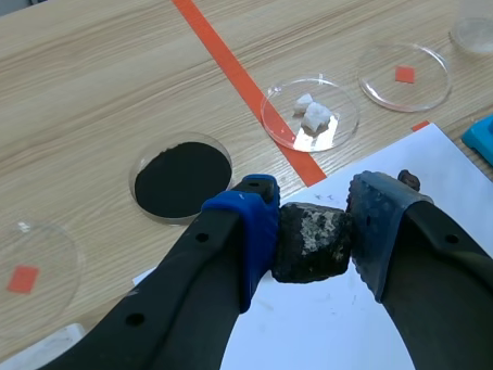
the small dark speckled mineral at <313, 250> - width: 0.022 meters
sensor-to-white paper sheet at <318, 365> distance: 0.287 meters
